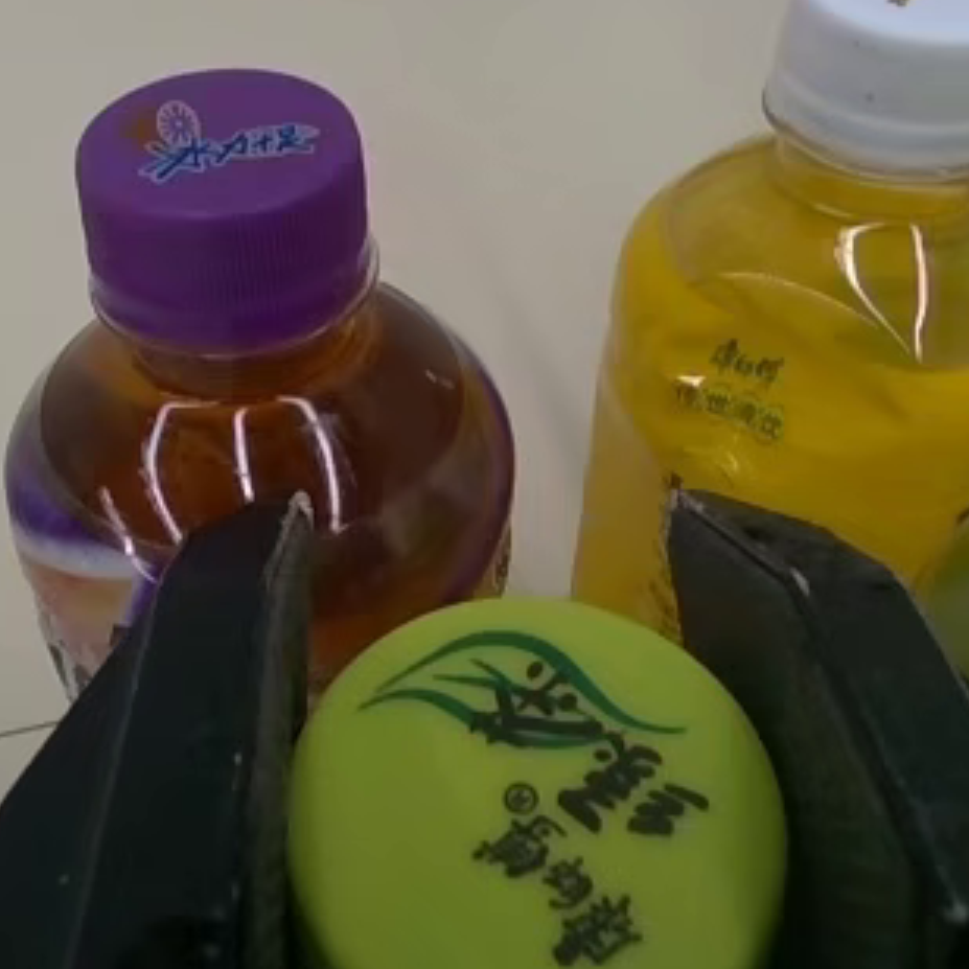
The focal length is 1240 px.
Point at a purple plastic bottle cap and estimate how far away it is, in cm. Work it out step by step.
Position in the image: (217, 177)
Endpoints: (85, 226), (365, 195)
Size in the image = √((365 − 85)² + (226 − 195)²) = 282 px
Real size ≈ 2.8 cm
Distance = focal length × real size / size in the image = 1240 × 2.8 / 282 = 12.3 cm
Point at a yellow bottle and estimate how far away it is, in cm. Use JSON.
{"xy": [845, 318], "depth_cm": 15.4}
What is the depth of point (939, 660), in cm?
7.2
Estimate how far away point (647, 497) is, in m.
0.186
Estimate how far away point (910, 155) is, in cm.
14.4
